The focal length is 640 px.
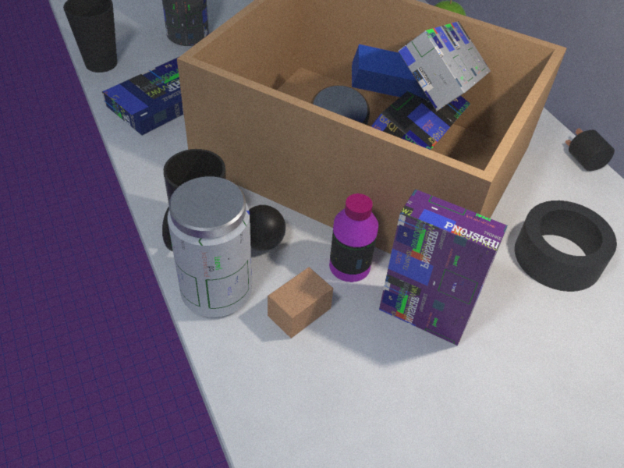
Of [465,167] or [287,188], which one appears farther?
[287,188]

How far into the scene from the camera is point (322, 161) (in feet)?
2.506

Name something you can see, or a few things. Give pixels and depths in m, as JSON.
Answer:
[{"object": "box", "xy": [439, 265], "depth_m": 0.650}, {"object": "charger", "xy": [590, 150], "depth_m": 0.907}]

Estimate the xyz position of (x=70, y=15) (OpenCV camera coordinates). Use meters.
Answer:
(-0.359, -0.326, 0.955)

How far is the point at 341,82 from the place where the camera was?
1.046m

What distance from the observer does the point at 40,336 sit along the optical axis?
5.173ft

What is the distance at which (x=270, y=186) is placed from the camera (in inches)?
33.22

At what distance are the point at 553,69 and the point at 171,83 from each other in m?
0.546

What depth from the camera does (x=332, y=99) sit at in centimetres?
90.5

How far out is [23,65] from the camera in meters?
2.321

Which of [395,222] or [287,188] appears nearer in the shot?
[395,222]

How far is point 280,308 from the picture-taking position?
699mm

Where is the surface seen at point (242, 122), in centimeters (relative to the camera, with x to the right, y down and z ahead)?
(-8.5, -13.8, 79.0)

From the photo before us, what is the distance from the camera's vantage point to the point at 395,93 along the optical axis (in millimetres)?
845

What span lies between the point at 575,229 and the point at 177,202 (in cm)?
50.8

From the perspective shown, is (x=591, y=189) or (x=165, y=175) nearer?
(x=165, y=175)

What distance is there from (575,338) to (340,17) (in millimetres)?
565

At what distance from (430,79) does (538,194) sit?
28.2 centimetres
